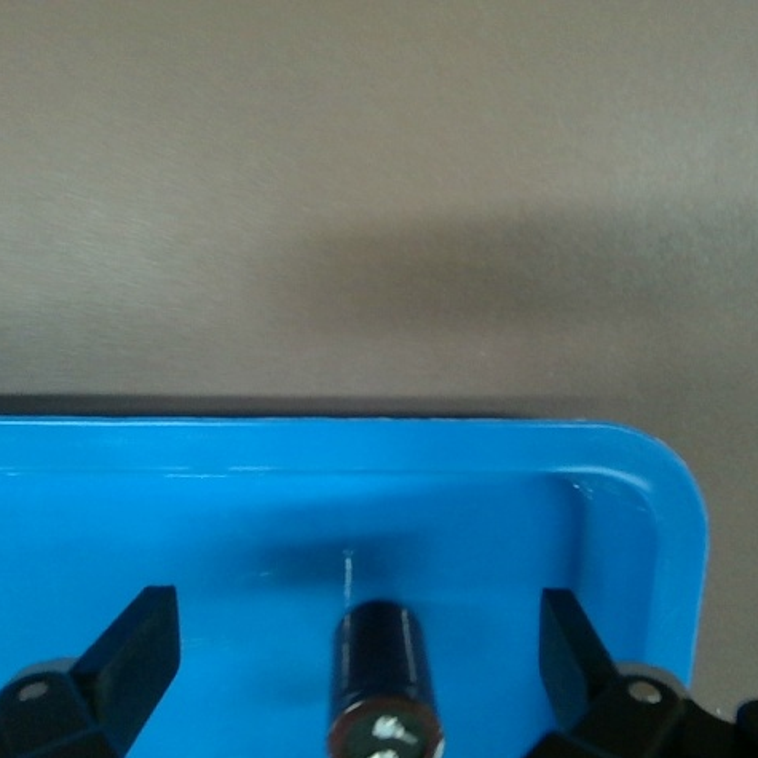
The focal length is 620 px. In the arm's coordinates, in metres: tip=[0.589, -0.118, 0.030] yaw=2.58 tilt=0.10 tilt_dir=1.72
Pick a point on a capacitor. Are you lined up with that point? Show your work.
Capacitor: at (385, 679)
Where the gripper would land: (358, 571)
Gap right in the image ≈ 0.006 m
Gap up in the image ≈ -0.010 m
Image right, in the arm's axes = (cos(yaw), sin(yaw)) = (cos(2.58), sin(2.58)) = (-0.846, 0.533)
Image up, in the arm's axes = (-sin(yaw), cos(yaw)) = (-0.533, -0.846)
Move = gap right · image right + gap up · image up = 0.006 · (-0.846, 0.533) + (-0.010) · (-0.533, -0.846) = (0.000, 0.012) m
New position = tip + move = (0.589, -0.118) + (0.000, 0.012) = (0.589, -0.106) m
Distance to move = √(0.000² + 0.012²) = 0.012 m
Lined up (within 0.02 m)? 0.012 < 0.02, so yes
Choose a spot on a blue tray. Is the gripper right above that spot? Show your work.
Blue tray: at (74, 527)
Where the gripper would land: (358, 571)
Gap right in the image ≈ -0.085 m
Gap up in the image ≈ 0.019 m
Image right, in the arm's axes = (cos(yaw), sin(yaw)) = (cos(2.58), sin(2.58)) = (-0.846, 0.533)
Image up, in the arm's axes = (-sin(yaw), cos(yaw)) = (-0.533, -0.846)
Move = gap right · image right + gap up · image up = -0.085 · (-0.846, 0.533) + 0.019 · (-0.533, -0.846) = (0.062, -0.061) m
New position = tip + move = (0.589, -0.118) + (0.062, -0.061) = (0.651, -0.179) m
Distance to move = √(0.062² + (-0.061)²) = 0.087 m
Lined up (within 0.02 m)? 0.087 ≥ 0.02, so no
